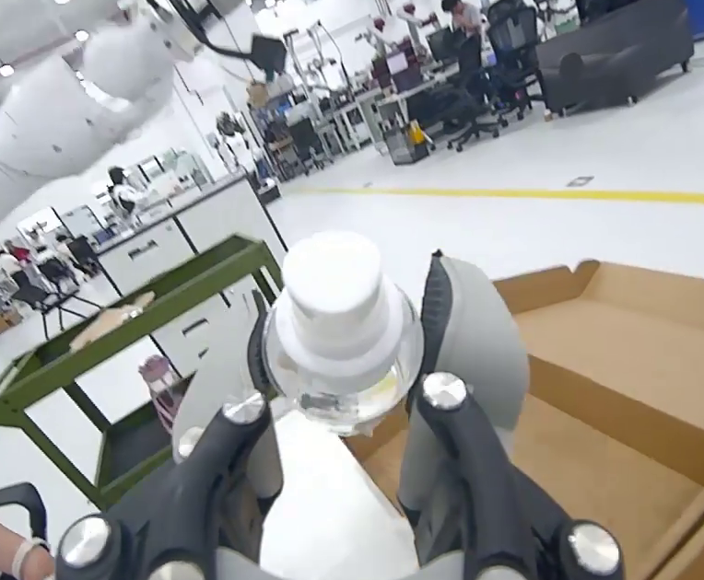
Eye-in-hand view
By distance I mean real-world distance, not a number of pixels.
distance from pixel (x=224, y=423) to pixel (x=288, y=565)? 18.6 inches
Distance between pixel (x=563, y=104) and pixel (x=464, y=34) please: 48.9 inches
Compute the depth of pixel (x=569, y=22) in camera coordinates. 129.2 inches
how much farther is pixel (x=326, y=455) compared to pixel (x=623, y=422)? 8.0 inches
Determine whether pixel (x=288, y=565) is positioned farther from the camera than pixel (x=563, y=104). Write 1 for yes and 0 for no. 0
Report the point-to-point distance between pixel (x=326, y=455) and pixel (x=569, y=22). 155.0 inches
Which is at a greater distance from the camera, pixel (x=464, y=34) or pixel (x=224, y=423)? pixel (x=464, y=34)
